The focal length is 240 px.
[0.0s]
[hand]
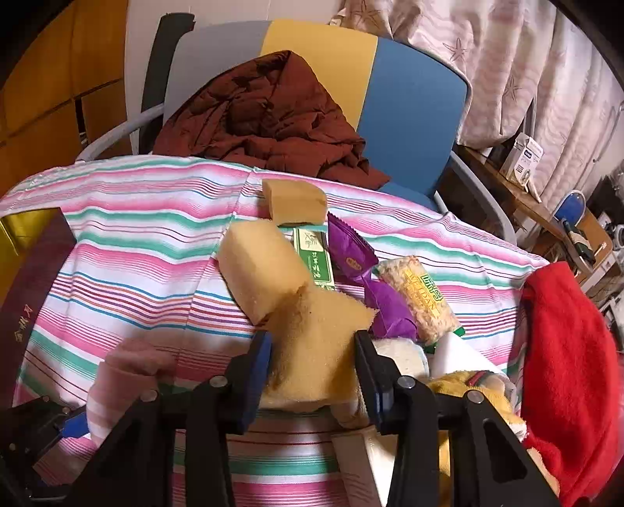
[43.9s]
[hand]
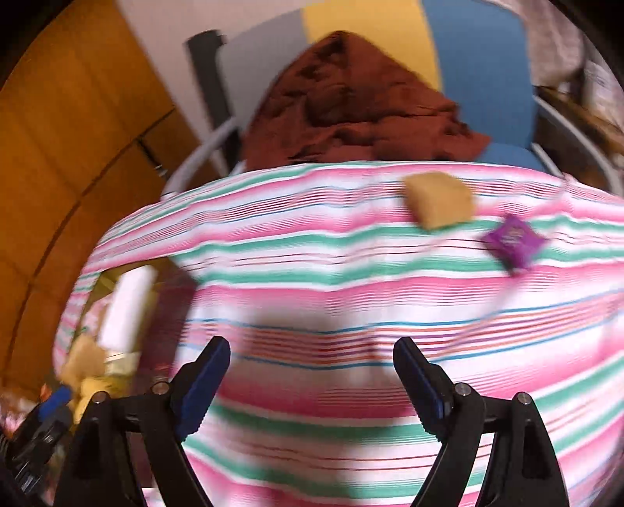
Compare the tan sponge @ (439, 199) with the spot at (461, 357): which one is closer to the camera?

spot at (461, 357)

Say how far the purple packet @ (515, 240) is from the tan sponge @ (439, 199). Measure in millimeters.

82

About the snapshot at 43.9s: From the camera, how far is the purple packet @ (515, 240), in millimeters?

153

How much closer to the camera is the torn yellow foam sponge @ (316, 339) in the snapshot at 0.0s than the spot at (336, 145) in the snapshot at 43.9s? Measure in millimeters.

462

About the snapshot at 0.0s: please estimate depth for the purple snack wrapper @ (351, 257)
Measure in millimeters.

191

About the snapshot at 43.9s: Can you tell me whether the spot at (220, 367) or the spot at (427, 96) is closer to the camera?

spot at (220, 367)

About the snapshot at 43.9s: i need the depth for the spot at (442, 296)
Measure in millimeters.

172

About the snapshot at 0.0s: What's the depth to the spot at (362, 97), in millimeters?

624

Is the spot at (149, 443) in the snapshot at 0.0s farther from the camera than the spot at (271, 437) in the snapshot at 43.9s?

No

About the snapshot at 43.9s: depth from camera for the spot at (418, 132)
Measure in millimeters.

387

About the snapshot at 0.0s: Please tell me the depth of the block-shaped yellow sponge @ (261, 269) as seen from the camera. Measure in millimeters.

152

